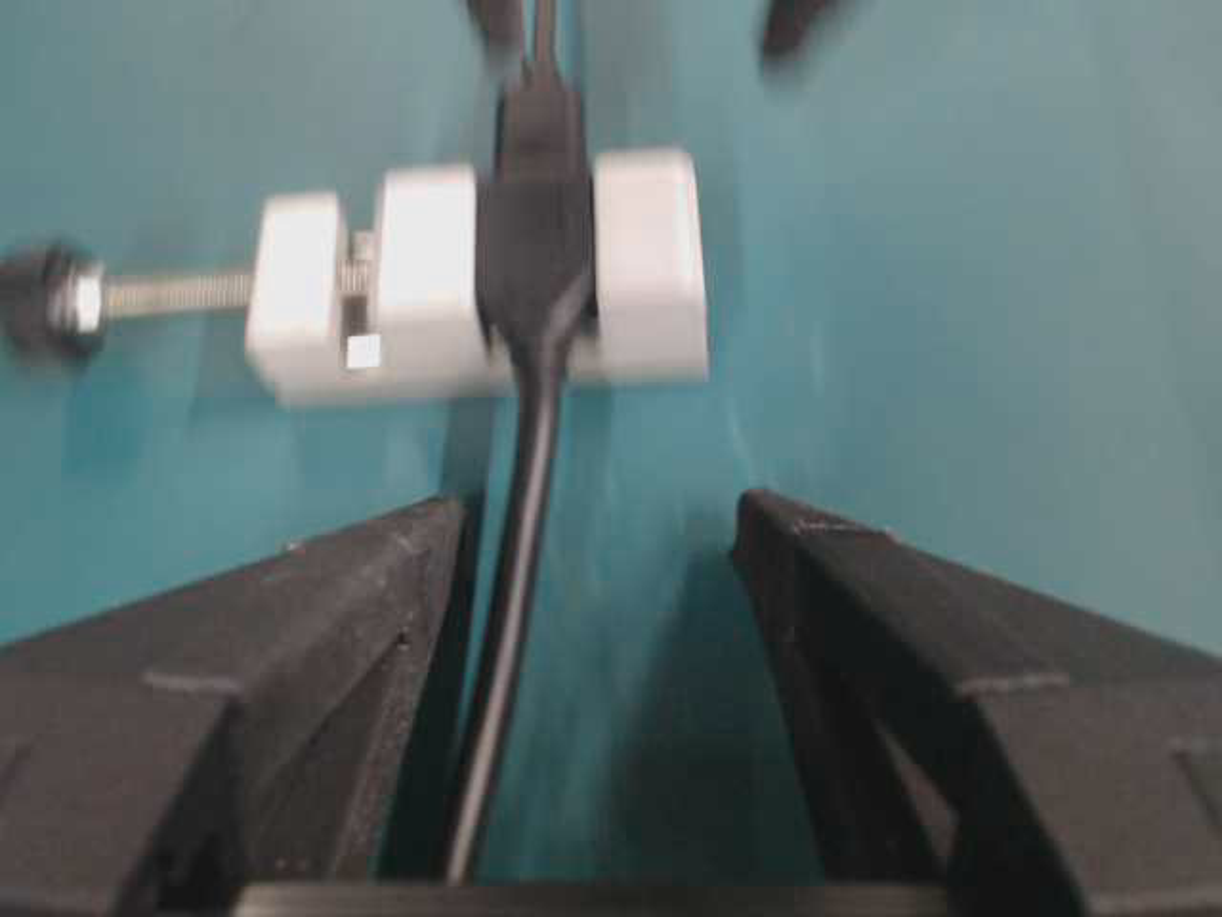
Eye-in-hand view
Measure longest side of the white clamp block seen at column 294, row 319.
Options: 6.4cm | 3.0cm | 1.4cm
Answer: 3.0cm
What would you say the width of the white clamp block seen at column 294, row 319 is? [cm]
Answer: 1.2cm
